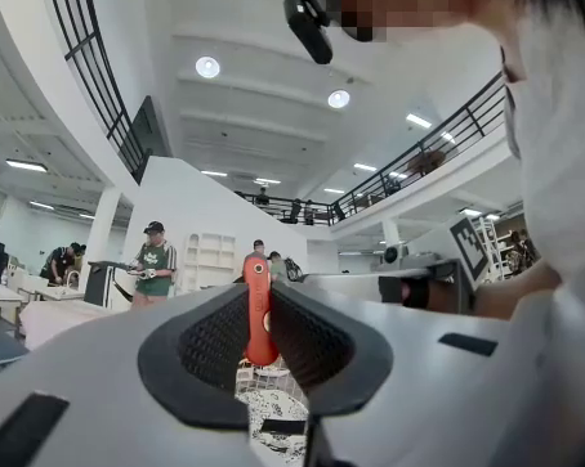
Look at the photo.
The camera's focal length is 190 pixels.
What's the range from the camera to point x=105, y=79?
4.7 feet.
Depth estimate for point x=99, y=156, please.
5.7 feet.
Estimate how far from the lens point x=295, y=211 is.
21.2 feet.
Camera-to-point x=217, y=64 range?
8.5 feet.
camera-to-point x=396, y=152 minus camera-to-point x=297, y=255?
7.5 feet.
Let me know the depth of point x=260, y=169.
23.3 feet.
